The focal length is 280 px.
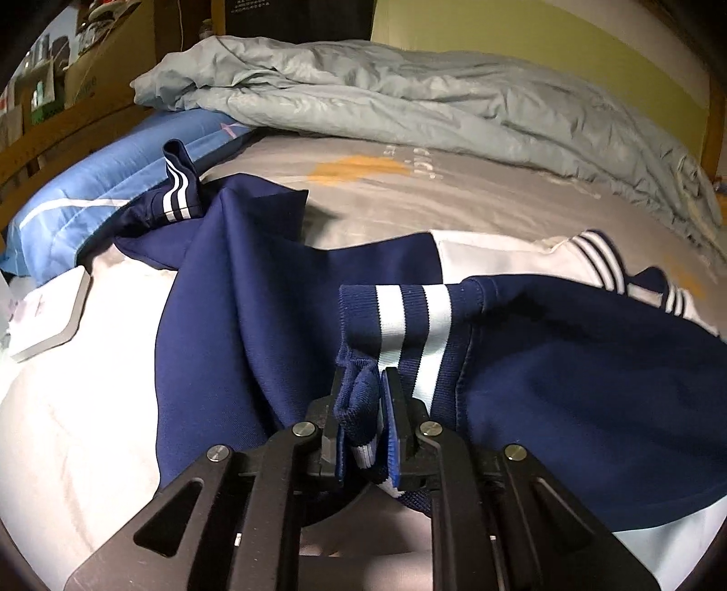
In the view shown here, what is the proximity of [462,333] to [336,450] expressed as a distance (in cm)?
8.1

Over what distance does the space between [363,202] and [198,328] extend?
21.2 centimetres

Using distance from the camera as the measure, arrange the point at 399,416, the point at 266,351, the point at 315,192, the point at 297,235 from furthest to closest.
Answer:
the point at 315,192, the point at 297,235, the point at 266,351, the point at 399,416

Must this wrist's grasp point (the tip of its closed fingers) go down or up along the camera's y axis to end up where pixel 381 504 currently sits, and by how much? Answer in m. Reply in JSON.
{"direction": "down", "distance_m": 0.046}

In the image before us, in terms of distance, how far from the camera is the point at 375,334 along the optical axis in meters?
0.114

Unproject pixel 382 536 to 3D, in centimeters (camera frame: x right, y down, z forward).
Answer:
(0.8, 9.2, 8.1)

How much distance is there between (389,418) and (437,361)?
0.048 meters

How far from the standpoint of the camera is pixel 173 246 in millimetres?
190

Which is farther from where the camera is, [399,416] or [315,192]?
[315,192]

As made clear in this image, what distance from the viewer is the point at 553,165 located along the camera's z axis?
40.9cm

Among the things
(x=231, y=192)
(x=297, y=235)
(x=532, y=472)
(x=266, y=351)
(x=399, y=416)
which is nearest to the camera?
(x=532, y=472)

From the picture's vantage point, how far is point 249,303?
125mm

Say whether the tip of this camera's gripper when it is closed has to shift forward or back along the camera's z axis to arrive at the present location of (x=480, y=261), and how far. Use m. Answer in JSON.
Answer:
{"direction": "forward", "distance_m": 0.061}

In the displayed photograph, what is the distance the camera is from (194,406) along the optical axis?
0.094m

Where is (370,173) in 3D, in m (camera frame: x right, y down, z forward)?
(0.011, -0.165, 0.330)

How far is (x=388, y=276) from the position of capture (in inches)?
7.11

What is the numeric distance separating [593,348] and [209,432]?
215mm

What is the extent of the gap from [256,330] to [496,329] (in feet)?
0.385

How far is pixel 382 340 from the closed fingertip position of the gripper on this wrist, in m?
0.026

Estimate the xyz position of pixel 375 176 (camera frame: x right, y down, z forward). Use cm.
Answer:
(1.7, -15.8, 32.3)

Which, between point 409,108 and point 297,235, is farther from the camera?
point 409,108

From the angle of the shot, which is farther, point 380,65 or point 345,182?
point 380,65

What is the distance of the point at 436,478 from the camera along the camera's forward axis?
0.061 m

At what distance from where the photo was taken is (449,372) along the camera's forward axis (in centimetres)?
12.3

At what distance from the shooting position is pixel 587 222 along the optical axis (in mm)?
300

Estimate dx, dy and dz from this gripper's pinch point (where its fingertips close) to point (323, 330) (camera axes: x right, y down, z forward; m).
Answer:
(-0.020, -0.020, 0.014)
